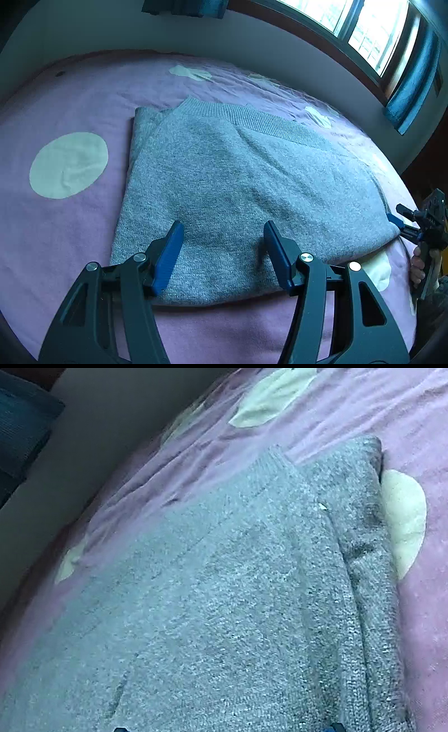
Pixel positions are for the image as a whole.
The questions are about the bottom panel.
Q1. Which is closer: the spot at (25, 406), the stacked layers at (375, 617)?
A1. stacked layers at (375, 617)

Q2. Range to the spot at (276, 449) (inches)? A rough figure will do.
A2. 11

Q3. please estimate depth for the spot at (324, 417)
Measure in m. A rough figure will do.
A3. 0.28

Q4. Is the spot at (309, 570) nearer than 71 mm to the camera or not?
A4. No

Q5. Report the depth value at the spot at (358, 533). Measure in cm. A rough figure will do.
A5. 16

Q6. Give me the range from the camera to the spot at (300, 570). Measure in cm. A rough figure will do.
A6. 16

